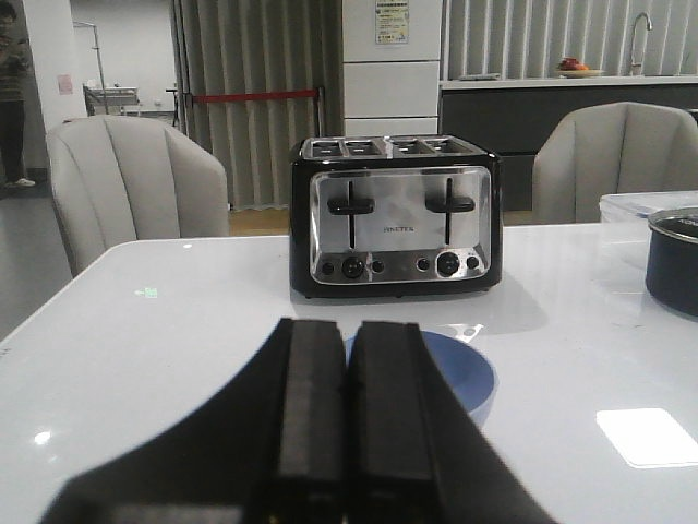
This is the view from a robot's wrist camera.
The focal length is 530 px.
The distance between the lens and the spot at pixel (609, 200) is 31.4 inches.
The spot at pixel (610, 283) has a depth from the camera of 27.2 inches.
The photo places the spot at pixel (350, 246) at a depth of 25.1 inches.
